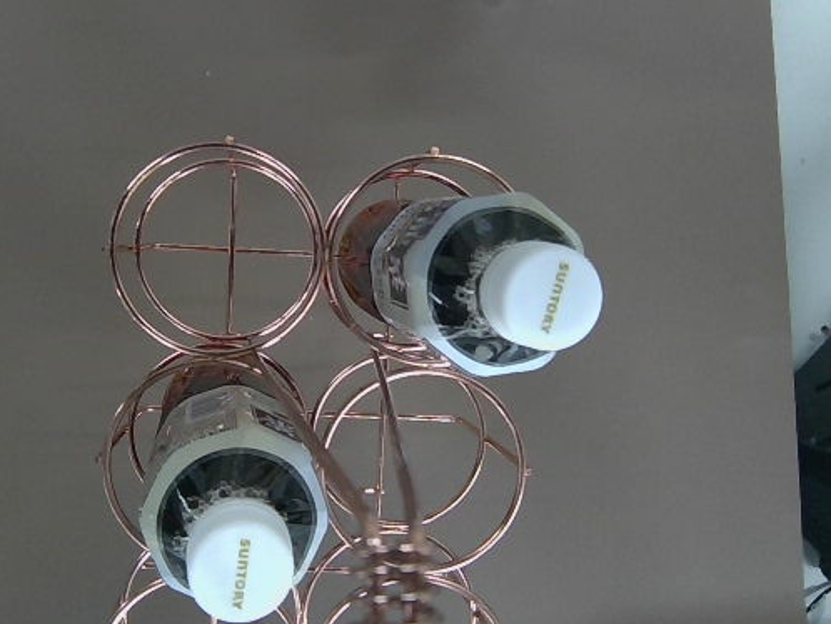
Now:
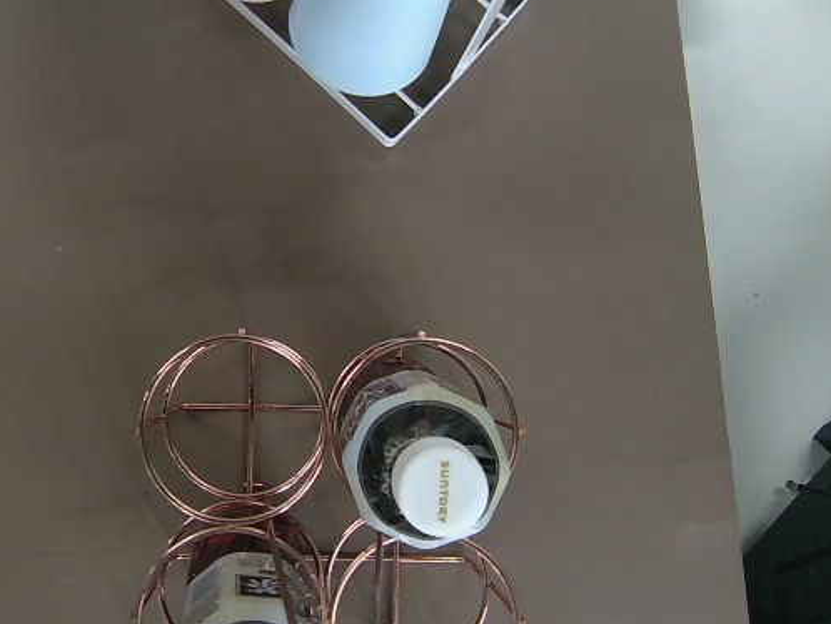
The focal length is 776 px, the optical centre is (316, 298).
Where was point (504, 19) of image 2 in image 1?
out of view
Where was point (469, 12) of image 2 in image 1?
out of view
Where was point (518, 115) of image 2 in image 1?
out of view
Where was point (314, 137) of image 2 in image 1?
out of view
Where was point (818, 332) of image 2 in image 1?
out of view
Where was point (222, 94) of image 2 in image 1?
out of view
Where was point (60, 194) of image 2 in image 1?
out of view
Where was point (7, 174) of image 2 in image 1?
out of view
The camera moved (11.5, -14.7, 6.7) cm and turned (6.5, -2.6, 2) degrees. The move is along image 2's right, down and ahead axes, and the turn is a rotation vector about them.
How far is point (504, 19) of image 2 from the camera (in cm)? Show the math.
Same point in image 1: out of view, so can't triangulate
Depth ≈ 47.1 cm
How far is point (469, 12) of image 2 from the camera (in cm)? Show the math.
Same point in image 1: out of view, so can't triangulate
Depth ≈ 46.7 cm
